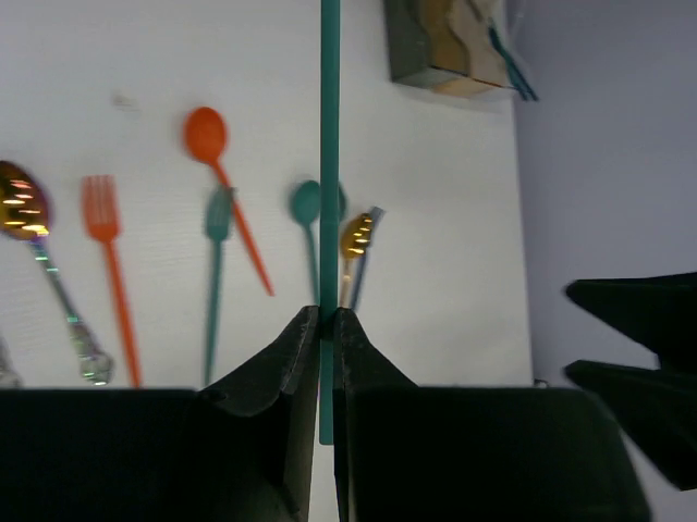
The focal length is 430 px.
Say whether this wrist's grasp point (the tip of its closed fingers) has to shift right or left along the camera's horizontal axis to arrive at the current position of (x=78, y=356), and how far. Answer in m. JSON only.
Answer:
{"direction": "left", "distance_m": 0.184}

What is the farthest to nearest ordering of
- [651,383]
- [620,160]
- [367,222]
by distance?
[620,160] → [367,222] → [651,383]

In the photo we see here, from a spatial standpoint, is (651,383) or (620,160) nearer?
(651,383)

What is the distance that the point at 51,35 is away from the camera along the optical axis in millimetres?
288

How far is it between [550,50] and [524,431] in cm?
83.9

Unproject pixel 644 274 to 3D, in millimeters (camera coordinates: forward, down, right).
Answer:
(651, 10, 465)

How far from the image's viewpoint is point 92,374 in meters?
0.306

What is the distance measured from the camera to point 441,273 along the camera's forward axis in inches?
22.93

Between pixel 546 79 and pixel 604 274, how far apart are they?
0.342 meters

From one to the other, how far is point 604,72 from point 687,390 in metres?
0.624

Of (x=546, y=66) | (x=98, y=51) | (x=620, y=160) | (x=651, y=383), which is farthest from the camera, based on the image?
(x=546, y=66)

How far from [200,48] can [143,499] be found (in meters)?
0.397

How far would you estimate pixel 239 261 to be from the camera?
0.383 m

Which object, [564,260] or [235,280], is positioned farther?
[564,260]

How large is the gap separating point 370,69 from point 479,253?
31.3 cm

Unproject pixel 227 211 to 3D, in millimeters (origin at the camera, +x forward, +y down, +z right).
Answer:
(372, -50, -102)

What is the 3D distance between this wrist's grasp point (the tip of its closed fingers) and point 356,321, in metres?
0.025

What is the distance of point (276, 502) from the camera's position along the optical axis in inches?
3.12

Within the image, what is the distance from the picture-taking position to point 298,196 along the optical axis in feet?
1.341

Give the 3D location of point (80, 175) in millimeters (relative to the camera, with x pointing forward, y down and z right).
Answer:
(300, -66, -188)

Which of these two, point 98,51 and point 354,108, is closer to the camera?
point 98,51

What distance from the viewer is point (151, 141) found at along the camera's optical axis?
13.09 inches

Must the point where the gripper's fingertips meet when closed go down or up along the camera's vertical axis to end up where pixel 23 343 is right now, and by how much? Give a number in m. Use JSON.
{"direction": "down", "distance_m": 0.033}

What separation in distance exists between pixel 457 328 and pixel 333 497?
0.282m

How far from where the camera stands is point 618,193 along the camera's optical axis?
662 millimetres

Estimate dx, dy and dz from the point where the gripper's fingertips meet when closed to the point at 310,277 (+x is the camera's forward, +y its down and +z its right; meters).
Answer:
(0.287, -0.007, -0.028)

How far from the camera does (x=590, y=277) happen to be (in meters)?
0.708
